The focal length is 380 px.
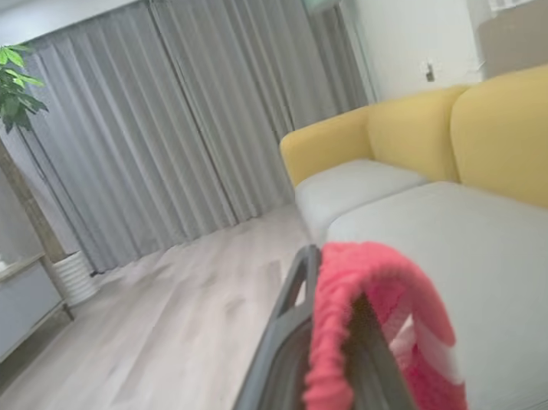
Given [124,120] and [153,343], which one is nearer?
[153,343]

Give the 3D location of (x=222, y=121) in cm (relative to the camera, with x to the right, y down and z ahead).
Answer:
(-45.2, -75.9, 353.8)

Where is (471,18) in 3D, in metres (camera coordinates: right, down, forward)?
(0.852, -0.810, 1.555)

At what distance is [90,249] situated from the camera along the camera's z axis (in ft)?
12.167

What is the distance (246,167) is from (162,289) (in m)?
1.474

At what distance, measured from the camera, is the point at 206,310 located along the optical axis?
1.983 m

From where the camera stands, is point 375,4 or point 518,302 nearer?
point 518,302

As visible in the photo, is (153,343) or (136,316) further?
(136,316)

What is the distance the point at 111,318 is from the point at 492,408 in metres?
2.393

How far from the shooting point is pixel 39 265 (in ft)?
8.291

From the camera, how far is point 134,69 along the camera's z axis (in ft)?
11.268

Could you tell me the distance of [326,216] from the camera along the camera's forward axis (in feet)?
5.359

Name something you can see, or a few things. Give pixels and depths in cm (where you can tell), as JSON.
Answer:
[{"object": "pale wooden floor", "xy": [136, 363], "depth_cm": 172.1}, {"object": "garment", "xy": [424, 304]}]

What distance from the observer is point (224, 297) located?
204.7 cm

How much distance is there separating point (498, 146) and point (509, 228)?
15.69 inches

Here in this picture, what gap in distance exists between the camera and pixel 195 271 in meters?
2.705

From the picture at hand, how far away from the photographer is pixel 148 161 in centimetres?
357.9

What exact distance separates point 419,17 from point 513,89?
118.1cm
